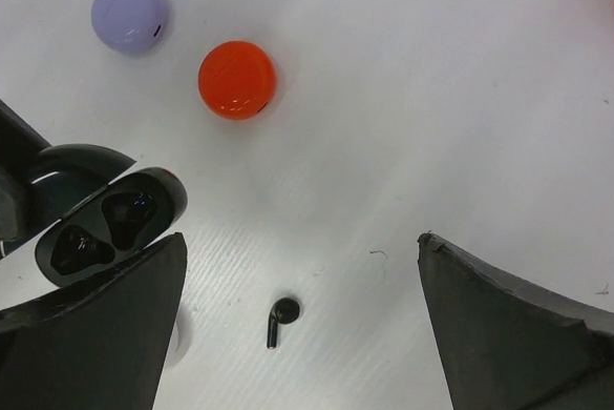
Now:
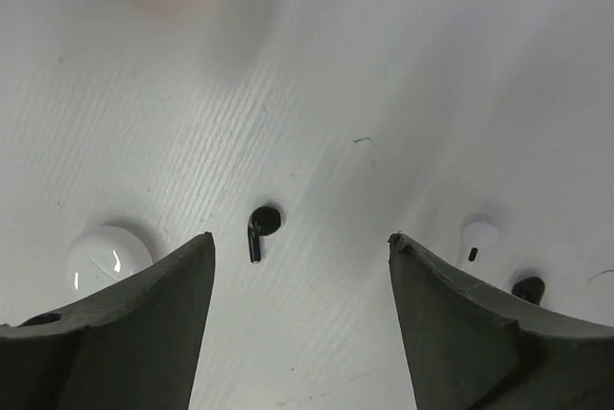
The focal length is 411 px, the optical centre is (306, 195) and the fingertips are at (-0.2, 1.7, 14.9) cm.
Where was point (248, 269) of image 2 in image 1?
[263, 354]
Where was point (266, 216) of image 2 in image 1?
[287, 306]
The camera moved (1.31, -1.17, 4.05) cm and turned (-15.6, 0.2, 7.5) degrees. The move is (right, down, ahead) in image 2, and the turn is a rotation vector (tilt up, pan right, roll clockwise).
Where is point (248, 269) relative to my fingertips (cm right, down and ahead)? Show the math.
Same point in image 1: (263, 354)
Lens distortion: small
Corrected for the turn = (263, 354) rotated by (15.6, -0.2, -7.5) degrees = (277, 239)
Shift in y = 239 − 269 = -30 px
Pixels from centre = 239 − 195 = 44 px
Depth = (focal length × move down − pixels from centre × move ahead) / shift = (411 × (-1.17) − 44 × 4.05) / (-30) = (-480.87 − 178.2) / (-30) = -659.07 / (-30) = 22.0 cm
Right of the camera = (x − centre x) × depth / focal length = (248 − 306) × 22.0 / 411 = -3.1 cm
Down from the camera = (y − centre y) × depth / focal length = (269 − 195) × 22.0 / 411 = 4.0 cm
Offset = (right, down, depth) − fingertips = (-3.1, 4.0, 22.0) − (-0.2, 1.7, 14.9) = (-2.9, 2.3, 7.1) cm
Between the fingers? no
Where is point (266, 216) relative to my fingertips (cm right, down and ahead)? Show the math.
Same point in image 1: (287, 306)
Lens distortion: small
Corrected for the turn = (287, 306) rotated by (15.6, -0.2, -7.5) degrees = (293, 193)
Shift in x = 293 − 266 = 27 px
Pixels from centre = 293 − 306 = -13 px
Depth = (focal length × move right − pixels from centre × move ahead) / shift = (411 × 1.31 − (-13) × 4.05) / 27 = (538.41 − (-52.65)) / 27 = 591.06 / 27 = 21.9 cm
Right of the camera = (x − centre x) × depth / focal length = (266 − 306) × 21.9 / 411 = -2.1 cm
Down from the camera = (y − centre y) × depth / focal length = (216 − 195) × 21.9 / 411 = 1.1 cm
Offset = (right, down, depth) − fingertips = (-2.1, 1.1, 21.9) − (-0.2, 1.7, 14.9) = (-1.9, -0.6, 7.0) cm
Between the fingers? no
